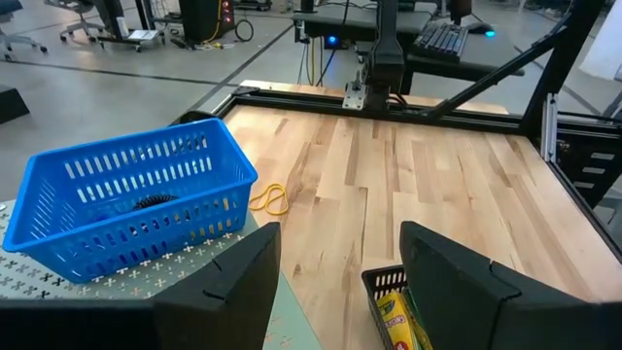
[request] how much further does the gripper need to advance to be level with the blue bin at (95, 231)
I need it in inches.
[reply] 3.0
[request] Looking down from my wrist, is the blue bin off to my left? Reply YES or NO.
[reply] YES.
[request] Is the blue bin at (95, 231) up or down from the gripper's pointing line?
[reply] down
